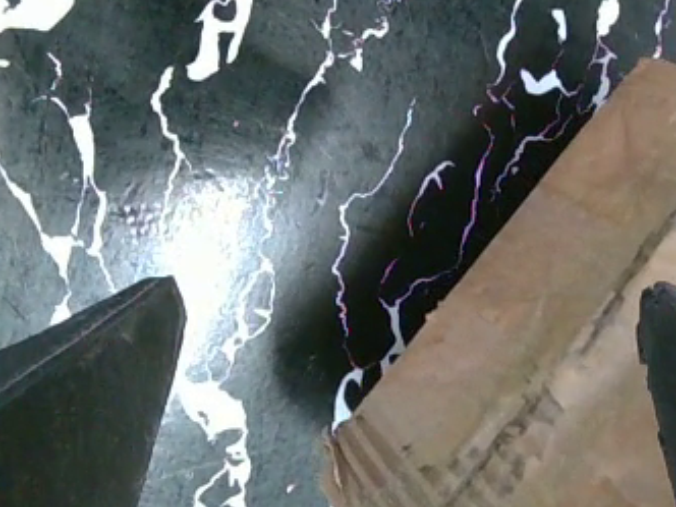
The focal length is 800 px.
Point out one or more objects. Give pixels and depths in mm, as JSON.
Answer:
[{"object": "box", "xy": [658, 227], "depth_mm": 197}]

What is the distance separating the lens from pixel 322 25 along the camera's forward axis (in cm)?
23.2

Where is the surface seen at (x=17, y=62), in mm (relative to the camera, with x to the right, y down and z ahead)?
(-83, -50, 211)

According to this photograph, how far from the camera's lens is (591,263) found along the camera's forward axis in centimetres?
21.0

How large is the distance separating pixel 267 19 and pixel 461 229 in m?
0.10

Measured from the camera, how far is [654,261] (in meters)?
0.19

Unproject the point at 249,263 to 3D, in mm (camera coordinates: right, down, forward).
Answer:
(-27, 3, 250)

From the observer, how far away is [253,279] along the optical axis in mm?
252

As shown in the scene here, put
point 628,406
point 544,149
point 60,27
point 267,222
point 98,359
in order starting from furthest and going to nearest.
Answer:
point 544,149
point 267,222
point 60,27
point 628,406
point 98,359

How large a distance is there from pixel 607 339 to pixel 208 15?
0.454ft

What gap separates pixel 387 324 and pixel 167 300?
0.446ft

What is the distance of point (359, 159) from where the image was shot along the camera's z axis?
25.0cm

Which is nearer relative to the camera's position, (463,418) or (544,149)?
(463,418)

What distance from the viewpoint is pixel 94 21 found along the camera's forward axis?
0.21m

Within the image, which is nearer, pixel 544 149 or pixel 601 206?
pixel 601 206

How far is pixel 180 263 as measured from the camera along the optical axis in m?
0.24

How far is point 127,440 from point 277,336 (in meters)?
0.13

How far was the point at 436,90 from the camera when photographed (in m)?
0.25
